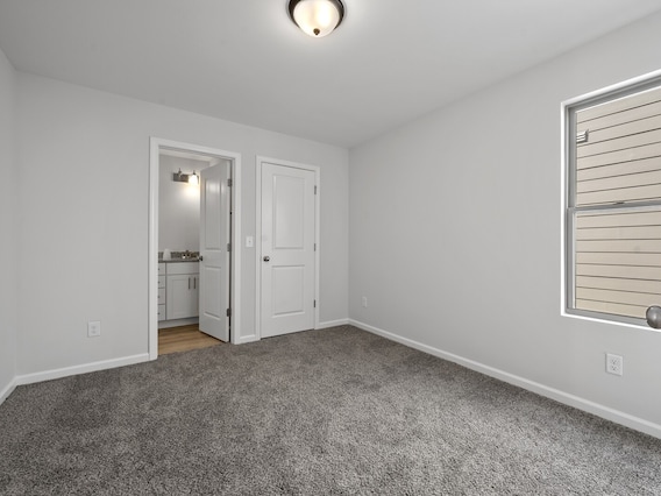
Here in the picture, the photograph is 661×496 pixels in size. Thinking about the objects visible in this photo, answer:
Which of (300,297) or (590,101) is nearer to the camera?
(590,101)

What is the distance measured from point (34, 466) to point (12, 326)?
4.72ft

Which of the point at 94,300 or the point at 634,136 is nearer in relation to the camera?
the point at 634,136

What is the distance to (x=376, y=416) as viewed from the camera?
2.20 metres

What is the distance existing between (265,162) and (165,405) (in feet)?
8.89

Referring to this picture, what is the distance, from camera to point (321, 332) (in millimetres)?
4284

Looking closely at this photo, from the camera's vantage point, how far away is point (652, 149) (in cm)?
200

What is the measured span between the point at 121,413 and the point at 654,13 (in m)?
4.07

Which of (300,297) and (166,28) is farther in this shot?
(300,297)

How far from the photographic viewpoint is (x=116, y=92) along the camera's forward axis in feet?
10.3

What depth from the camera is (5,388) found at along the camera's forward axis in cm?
254

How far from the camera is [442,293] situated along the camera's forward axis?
10.9 ft

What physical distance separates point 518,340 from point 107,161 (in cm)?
382

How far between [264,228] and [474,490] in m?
3.22

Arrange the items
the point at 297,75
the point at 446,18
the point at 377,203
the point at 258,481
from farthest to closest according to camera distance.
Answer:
1. the point at 377,203
2. the point at 297,75
3. the point at 446,18
4. the point at 258,481

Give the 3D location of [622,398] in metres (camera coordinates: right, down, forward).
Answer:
(1.81, 0.93, 2.04)

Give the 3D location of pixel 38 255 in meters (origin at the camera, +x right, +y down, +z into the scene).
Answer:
(-2.36, 0.06, 2.84)

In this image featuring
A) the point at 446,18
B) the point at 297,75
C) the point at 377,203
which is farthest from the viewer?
the point at 377,203

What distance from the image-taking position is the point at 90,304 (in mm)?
3040

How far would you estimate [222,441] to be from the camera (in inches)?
75.8

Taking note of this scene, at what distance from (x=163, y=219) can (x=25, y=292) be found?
8.30 feet

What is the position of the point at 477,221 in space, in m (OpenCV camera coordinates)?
(1.31, -0.23, 2.96)

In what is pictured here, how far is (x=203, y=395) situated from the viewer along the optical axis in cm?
254
